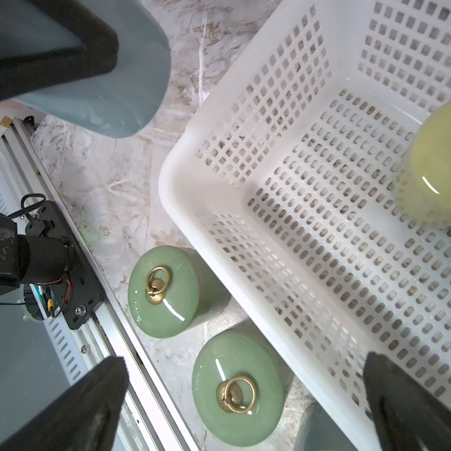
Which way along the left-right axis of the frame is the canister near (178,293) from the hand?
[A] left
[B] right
[A] left
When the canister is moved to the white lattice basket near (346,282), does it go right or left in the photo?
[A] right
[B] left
[A] right
